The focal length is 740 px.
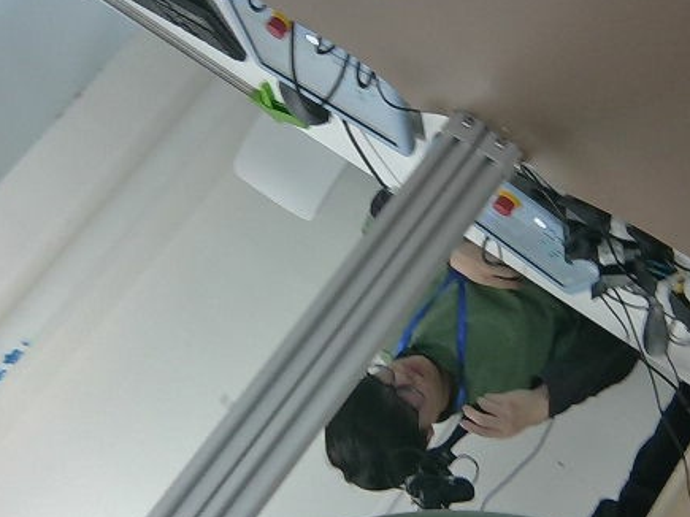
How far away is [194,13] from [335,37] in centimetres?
55.7

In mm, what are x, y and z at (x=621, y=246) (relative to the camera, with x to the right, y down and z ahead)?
(306, -13, 800)

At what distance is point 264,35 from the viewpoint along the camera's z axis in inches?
39.91

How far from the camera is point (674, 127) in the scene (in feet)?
1.42

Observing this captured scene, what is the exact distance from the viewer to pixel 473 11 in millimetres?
476

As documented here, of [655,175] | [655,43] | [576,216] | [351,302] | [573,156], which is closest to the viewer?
[655,43]

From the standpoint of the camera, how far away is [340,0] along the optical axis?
0.60 meters

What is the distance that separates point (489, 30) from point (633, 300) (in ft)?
2.06

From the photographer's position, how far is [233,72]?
1.42m

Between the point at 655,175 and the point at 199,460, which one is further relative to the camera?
the point at 199,460

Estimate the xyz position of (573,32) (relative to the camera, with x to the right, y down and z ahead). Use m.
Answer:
(0.134, -0.133, 0.422)

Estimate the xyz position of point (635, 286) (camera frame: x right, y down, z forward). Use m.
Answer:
(0.333, 0.032, 0.828)

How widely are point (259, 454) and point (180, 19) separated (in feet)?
2.93

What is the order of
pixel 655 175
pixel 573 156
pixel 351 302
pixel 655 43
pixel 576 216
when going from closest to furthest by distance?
pixel 655 43 → pixel 655 175 → pixel 573 156 → pixel 351 302 → pixel 576 216

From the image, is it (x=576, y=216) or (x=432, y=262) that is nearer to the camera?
(x=432, y=262)

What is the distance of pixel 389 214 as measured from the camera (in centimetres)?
60.7

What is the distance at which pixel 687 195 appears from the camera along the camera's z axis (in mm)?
490

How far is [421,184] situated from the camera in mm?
610

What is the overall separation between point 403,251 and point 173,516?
26.6cm

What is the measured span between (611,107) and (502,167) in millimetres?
145

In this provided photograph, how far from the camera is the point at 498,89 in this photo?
543 mm

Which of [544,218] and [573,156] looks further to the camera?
[544,218]

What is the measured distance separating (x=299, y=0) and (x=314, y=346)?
305mm
